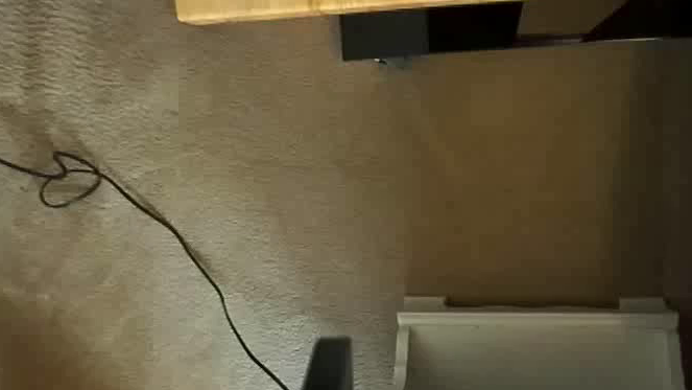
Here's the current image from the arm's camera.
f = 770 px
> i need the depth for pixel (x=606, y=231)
129.0 cm
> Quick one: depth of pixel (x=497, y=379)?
124.9 cm
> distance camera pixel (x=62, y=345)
150.2 cm
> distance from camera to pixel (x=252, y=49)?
138.2 cm
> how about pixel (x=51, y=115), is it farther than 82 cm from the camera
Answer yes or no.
yes
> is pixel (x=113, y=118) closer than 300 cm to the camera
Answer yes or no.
yes
